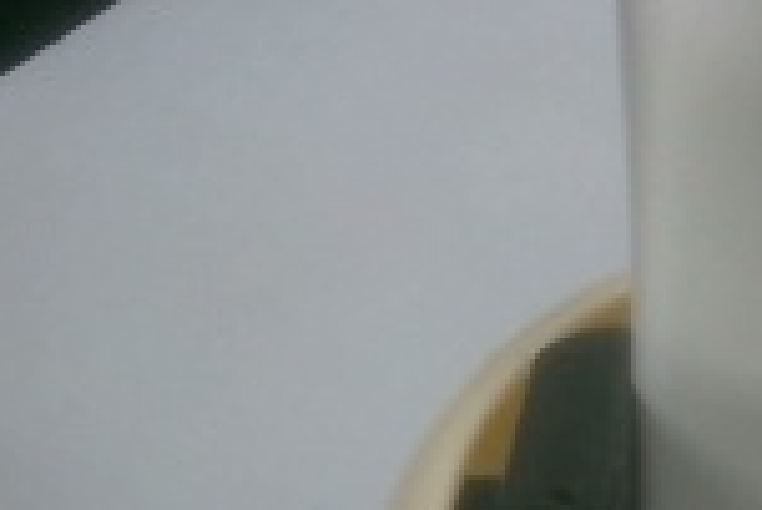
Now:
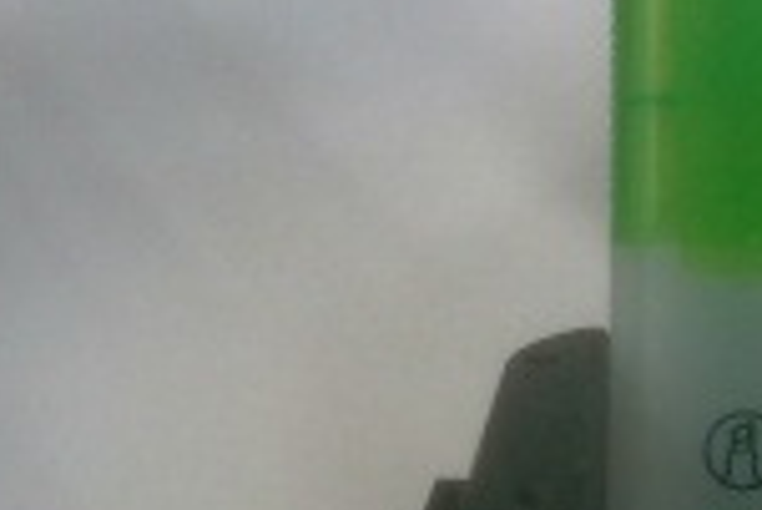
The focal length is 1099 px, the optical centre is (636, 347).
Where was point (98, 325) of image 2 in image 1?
out of view
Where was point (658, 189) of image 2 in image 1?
moved
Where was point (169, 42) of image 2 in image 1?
out of view
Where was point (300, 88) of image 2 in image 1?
out of view
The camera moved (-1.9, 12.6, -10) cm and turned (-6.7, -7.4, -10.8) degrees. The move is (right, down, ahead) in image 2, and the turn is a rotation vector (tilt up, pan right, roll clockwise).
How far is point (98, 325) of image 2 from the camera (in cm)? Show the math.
Same point in image 1: out of view, so can't triangulate
Depth by eye: about 27.9 cm
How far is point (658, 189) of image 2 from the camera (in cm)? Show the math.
Same point in image 1: it moved, so can't triangulate
Depth by eye: about 8.1 cm
